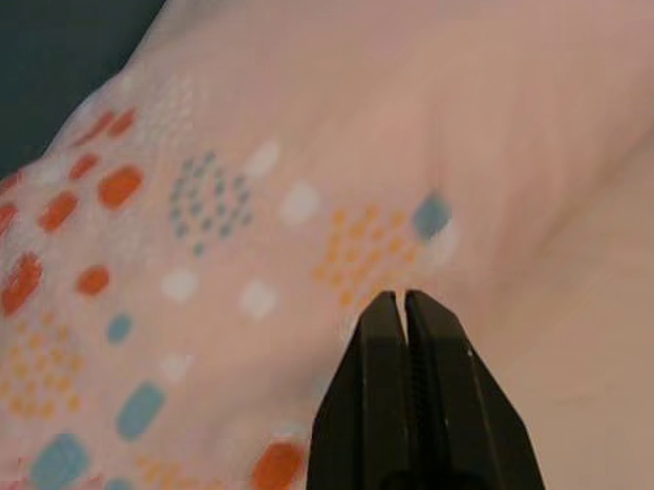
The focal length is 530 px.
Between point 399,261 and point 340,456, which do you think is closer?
point 340,456

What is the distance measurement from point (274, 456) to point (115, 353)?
0.315ft

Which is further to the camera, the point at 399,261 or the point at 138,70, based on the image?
the point at 138,70

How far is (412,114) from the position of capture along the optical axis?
0.932 feet

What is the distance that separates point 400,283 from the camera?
27.7cm

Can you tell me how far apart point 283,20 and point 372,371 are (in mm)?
323

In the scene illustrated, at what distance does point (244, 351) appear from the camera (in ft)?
0.882

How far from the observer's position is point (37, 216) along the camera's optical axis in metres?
0.333

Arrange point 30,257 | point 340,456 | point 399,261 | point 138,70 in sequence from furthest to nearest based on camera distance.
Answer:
point 138,70
point 30,257
point 399,261
point 340,456

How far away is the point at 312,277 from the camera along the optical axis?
0.274 m

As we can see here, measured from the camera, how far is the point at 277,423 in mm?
267

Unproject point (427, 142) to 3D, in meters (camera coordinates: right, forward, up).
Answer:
(0.054, 0.282, 0.055)

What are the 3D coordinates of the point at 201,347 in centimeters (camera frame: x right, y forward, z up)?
(-6.3, 27.0, -5.2)

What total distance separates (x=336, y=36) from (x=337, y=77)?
0.038 m

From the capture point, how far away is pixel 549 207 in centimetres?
29.9

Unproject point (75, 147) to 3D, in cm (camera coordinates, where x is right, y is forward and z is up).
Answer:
(-17.1, 37.1, 6.6)

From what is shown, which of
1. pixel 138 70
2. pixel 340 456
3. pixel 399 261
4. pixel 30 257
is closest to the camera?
pixel 340 456

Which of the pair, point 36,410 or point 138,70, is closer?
point 36,410

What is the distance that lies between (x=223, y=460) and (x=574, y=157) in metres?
0.250

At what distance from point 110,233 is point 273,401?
0.430 ft

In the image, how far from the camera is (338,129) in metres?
0.289

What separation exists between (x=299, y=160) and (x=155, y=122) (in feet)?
0.360

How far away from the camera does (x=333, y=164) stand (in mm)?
283
